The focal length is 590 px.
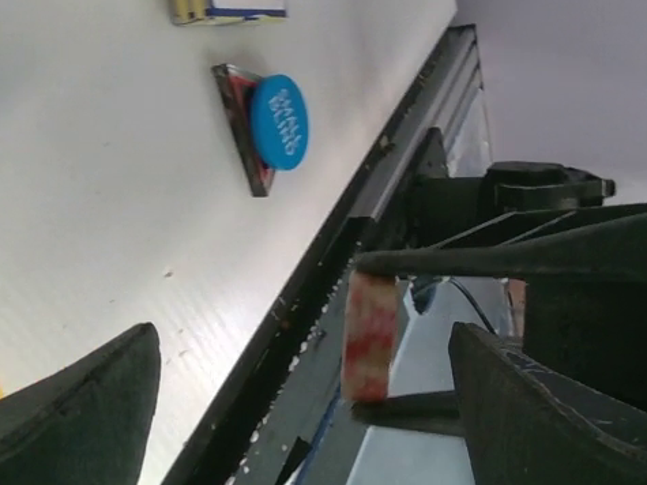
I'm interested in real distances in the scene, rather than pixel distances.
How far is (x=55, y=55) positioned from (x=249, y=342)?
0.172 m

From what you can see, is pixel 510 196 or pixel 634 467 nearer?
pixel 634 467

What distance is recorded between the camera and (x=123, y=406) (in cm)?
11.5

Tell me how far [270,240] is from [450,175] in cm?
35.2

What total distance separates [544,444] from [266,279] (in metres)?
0.247

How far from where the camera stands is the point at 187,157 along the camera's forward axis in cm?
26.7

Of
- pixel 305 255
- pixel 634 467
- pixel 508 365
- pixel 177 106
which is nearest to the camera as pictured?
pixel 634 467

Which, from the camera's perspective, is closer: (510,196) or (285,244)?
(285,244)

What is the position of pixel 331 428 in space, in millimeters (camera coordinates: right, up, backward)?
(5, -125, -388)

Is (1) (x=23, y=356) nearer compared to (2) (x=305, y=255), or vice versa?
(1) (x=23, y=356)

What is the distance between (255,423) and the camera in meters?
0.316

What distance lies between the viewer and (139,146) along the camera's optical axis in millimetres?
241

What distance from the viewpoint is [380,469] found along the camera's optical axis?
472mm

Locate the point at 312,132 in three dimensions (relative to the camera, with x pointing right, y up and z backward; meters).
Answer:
(-0.007, 0.068, -0.371)

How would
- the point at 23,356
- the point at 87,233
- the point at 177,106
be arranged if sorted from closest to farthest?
the point at 23,356, the point at 87,233, the point at 177,106

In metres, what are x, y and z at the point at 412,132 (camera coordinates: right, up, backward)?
(0.076, 0.095, -0.514)

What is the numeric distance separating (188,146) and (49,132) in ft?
0.241

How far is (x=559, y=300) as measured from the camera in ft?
0.675

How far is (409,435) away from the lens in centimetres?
53.4

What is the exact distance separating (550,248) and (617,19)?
601mm

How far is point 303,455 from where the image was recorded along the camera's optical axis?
1.185 ft

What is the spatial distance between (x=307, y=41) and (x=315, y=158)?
0.071 metres

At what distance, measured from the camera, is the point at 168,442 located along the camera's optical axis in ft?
0.846
